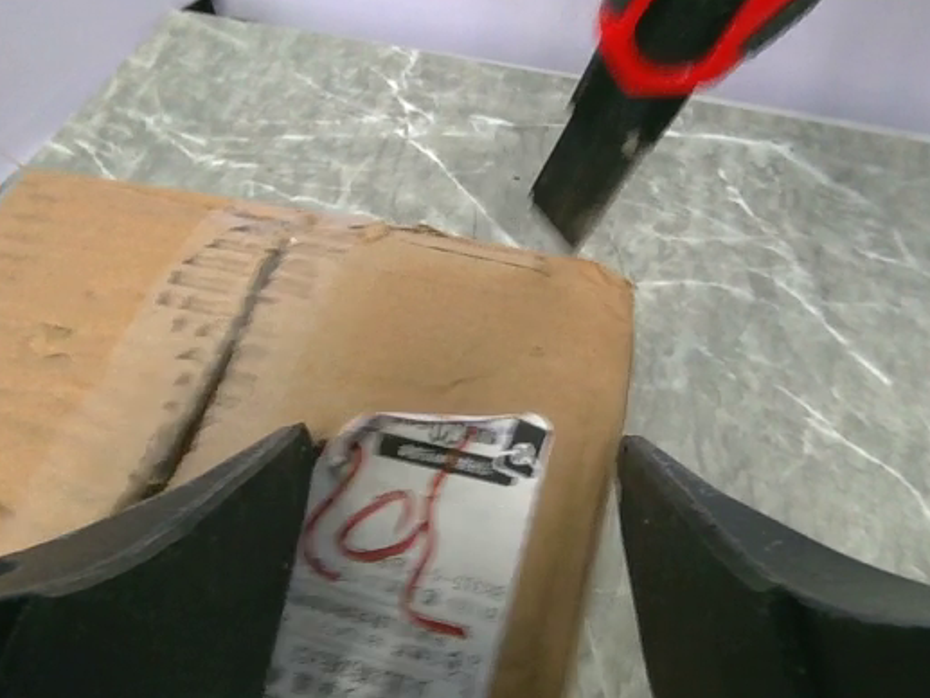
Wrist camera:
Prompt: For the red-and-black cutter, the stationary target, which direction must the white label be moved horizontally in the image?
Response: right

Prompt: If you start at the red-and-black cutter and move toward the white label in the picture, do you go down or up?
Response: down

